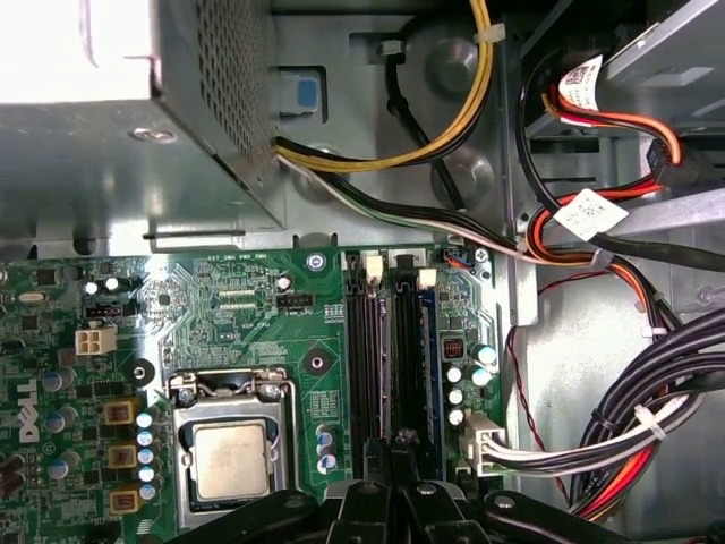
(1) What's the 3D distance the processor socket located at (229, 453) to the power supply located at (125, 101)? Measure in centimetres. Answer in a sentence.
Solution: The actual distance between the processor socket located at (229, 453) and the power supply located at (125, 101) is close to 16.4 centimeters.
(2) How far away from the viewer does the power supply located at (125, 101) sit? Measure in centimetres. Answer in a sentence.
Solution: The power supply located at (125, 101) sits 5.3 centimeters from the camera.
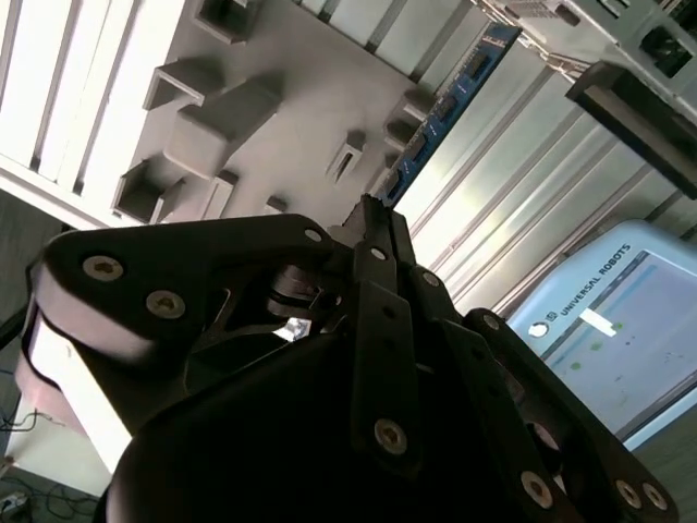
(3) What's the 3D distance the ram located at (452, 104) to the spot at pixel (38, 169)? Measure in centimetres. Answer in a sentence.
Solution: The actual distance between the ram located at (452, 104) and the spot at pixel (38, 169) is close to 39.0 centimeters.
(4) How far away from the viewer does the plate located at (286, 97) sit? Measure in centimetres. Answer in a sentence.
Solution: The plate located at (286, 97) sits 33.3 centimeters from the camera.
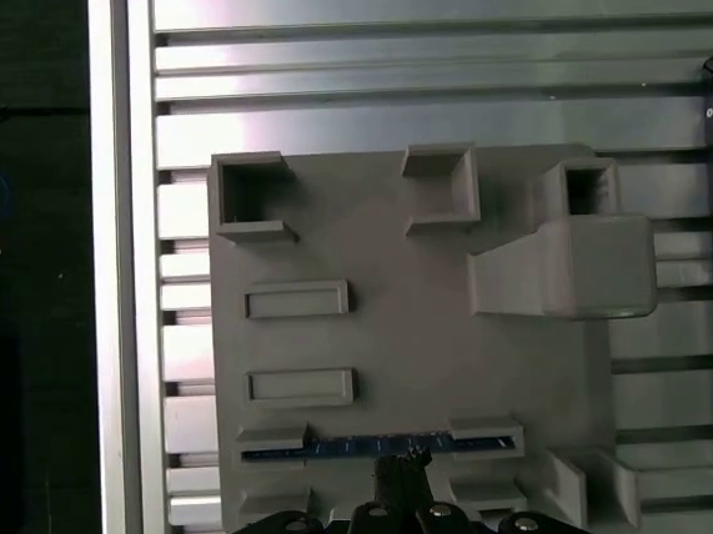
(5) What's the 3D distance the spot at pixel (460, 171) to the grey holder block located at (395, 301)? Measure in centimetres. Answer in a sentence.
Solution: The actual distance between the spot at pixel (460, 171) and the grey holder block located at (395, 301) is close to 7.6 centimeters.
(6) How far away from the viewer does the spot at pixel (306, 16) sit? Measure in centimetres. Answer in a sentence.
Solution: The spot at pixel (306, 16) sits 28.6 centimeters from the camera.
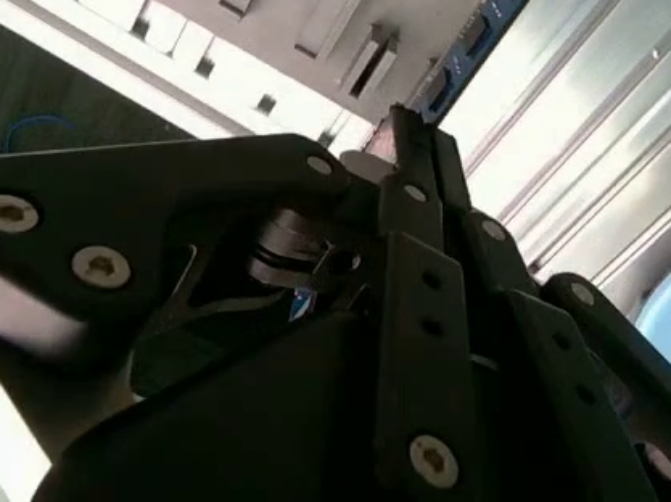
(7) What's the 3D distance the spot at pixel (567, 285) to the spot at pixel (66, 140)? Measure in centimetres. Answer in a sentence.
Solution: The actual distance between the spot at pixel (567, 285) and the spot at pixel (66, 140) is close to 137.0 centimeters.
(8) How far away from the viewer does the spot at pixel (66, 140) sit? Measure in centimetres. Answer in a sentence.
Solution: The spot at pixel (66, 140) sits 133.2 centimeters from the camera.
